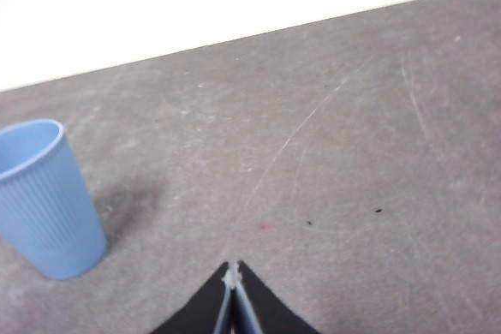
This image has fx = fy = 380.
Q: How much more must the gripper move forward for its fingers to be level with the cup? [meters] Roughly is fine.
A: 0.12 metres
Q: You're trying to reach the cup. Move left or right?
A: left
